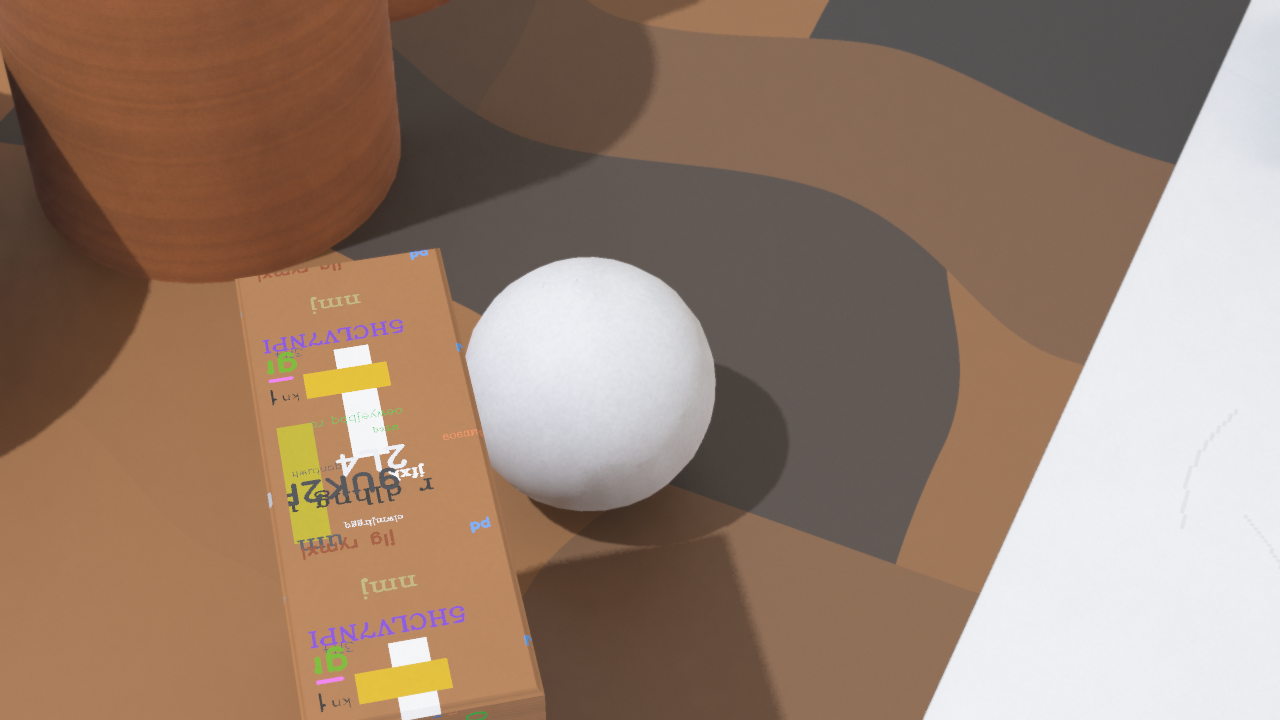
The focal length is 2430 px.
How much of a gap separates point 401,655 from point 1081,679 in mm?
144

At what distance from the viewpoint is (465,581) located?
0.991ft

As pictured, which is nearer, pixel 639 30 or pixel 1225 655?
pixel 1225 655

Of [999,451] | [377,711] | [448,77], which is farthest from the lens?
[448,77]

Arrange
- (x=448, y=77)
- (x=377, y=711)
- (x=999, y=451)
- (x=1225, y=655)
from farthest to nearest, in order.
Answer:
(x=448, y=77) > (x=999, y=451) > (x=1225, y=655) > (x=377, y=711)

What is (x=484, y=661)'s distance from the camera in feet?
0.964

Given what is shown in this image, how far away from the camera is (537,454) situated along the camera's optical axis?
15.54 inches

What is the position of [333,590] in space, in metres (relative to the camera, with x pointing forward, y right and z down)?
(0.301, -0.038, 0.029)

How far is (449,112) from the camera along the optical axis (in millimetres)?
490

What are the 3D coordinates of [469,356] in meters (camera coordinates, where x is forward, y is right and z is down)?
(0.404, -0.028, -0.001)

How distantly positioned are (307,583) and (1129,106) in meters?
0.249

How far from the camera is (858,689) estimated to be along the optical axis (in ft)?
1.294

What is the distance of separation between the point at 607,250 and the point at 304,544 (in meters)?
0.167

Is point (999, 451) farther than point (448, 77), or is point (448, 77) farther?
point (448, 77)

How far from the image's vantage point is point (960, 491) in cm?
42.3

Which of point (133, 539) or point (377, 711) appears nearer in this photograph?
point (377, 711)

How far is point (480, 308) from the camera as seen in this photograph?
0.453 metres

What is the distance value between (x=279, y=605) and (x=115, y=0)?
10.5 cm

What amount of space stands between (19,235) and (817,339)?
15.4 centimetres

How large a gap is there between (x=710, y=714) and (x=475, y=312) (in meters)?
0.099

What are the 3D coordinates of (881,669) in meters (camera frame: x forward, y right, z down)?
(0.397, 0.039, 0.050)

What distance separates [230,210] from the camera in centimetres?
44.5

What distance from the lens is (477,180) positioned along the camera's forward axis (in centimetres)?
47.7
